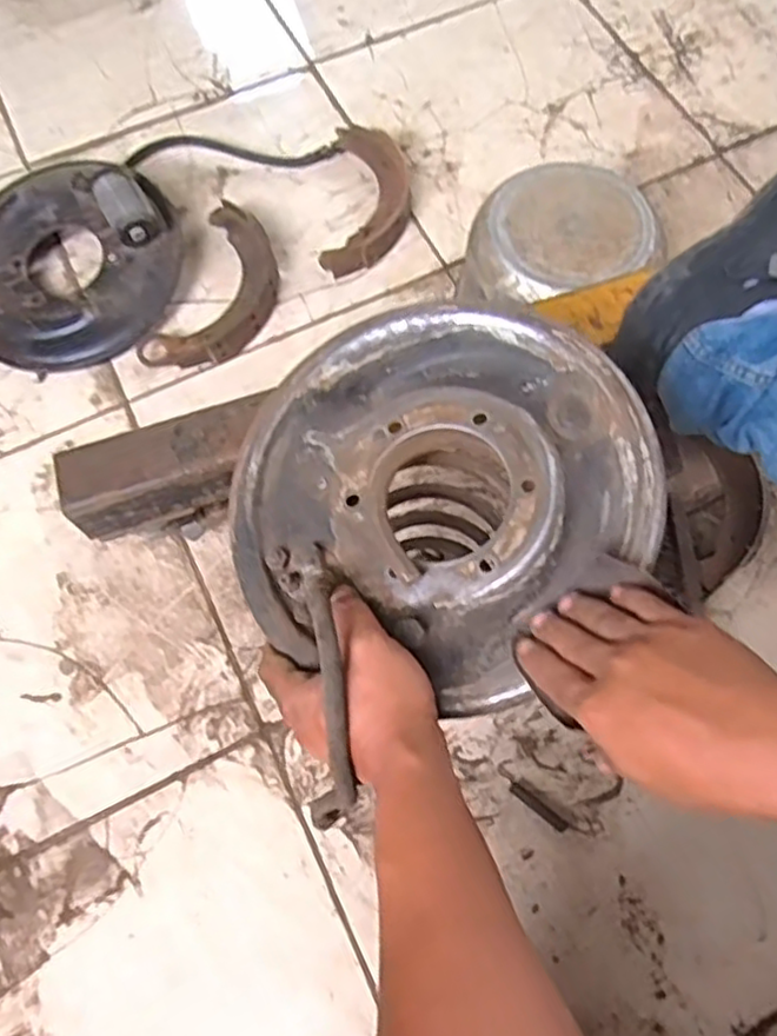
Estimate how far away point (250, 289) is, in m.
0.902
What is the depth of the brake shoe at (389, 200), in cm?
96.9
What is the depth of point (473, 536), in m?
0.468
